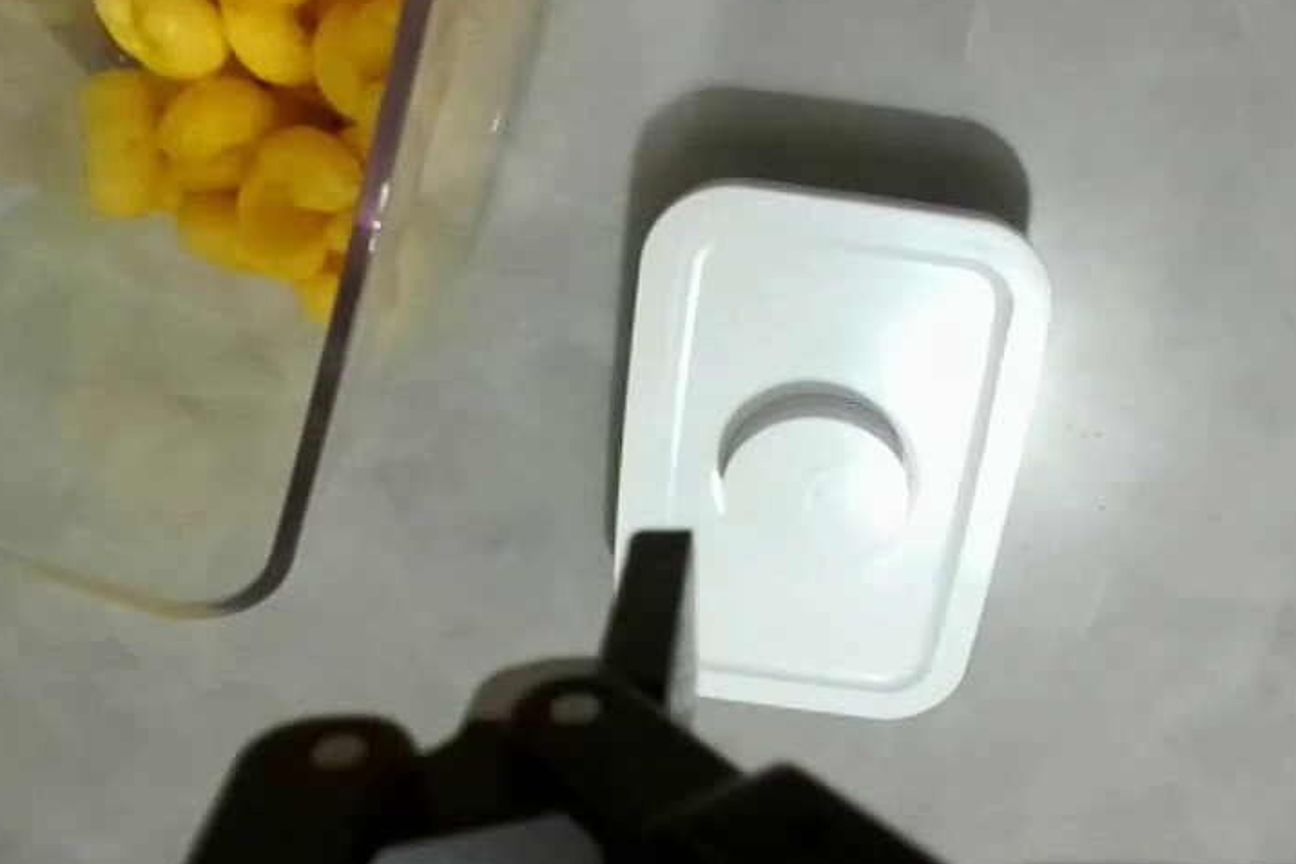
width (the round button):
4.8 cm.
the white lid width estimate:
10.5 cm.
